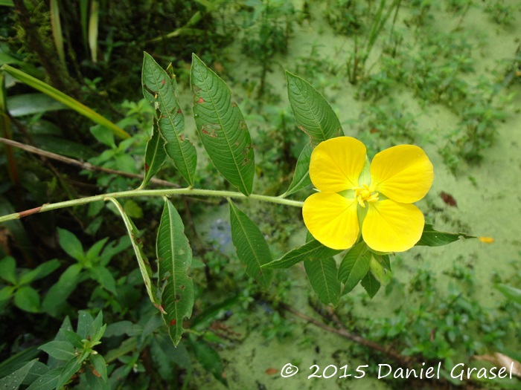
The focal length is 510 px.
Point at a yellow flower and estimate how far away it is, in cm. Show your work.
Position in the image: (366, 195)
Edge pixels: (309, 196), (424, 195)
Size in pixels = sqrt((424 - 309)**2 + (196 - 195)**2) = 115 px
Real size ~ 4.5 cm
Depth = focal length * real size / size in pixels = 510 * 4.5 / 115 = 20.0 cm
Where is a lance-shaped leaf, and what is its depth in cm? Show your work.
Position in the image: (174, 272)
Edge pixels: (167, 199), (177, 343)
Size in pixels = sqrt((177 - 167)**2 + (343 - 199)**2) = 144 px
Real size ~ 6.1 cm
Depth = focal length * real size / size in pixels = 510 * 6.1 / 144 = 21.6 cm
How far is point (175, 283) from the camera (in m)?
0.216
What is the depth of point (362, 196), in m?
0.203
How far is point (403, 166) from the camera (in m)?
0.201
